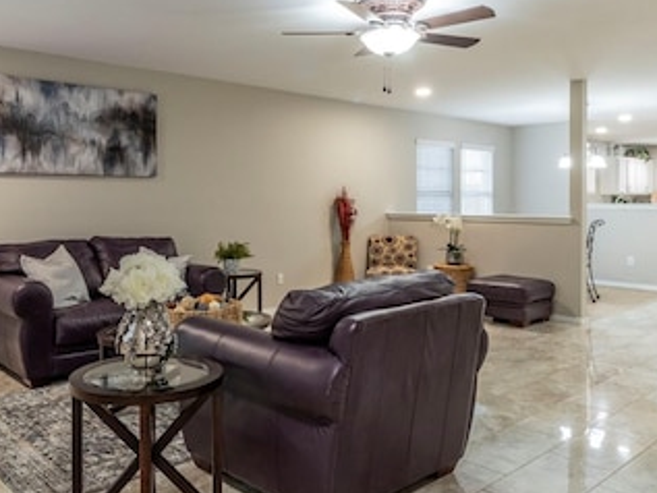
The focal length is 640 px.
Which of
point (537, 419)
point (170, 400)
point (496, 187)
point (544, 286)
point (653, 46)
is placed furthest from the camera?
point (496, 187)

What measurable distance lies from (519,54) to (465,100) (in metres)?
2.58

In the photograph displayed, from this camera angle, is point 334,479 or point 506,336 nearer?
point 334,479

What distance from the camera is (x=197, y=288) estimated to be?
5.28 meters

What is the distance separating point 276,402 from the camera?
2.51 meters

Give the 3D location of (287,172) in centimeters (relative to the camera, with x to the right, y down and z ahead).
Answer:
(-50, -86, 732)

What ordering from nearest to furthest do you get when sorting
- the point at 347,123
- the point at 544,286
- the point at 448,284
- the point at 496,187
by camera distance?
the point at 448,284
the point at 544,286
the point at 347,123
the point at 496,187

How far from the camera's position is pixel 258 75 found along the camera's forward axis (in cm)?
630

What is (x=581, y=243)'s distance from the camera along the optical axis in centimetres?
683

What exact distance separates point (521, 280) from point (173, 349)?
16.7ft

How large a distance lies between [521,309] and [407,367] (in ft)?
13.8

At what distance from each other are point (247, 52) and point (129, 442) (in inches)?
149

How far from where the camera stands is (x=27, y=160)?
5061 mm

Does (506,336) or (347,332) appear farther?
(506,336)

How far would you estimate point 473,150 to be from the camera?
10383 mm

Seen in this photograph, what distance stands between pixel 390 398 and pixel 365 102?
6.14m

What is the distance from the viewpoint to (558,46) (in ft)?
17.3

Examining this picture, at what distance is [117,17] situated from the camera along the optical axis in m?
4.18

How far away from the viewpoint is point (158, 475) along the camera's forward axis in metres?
2.99

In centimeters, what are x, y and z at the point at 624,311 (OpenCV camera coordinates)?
(330, 72, 747)

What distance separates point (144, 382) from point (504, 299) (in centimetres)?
494

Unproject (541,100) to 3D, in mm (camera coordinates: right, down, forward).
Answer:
(2684, -1868, 8213)

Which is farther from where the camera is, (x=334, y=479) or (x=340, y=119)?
(x=340, y=119)
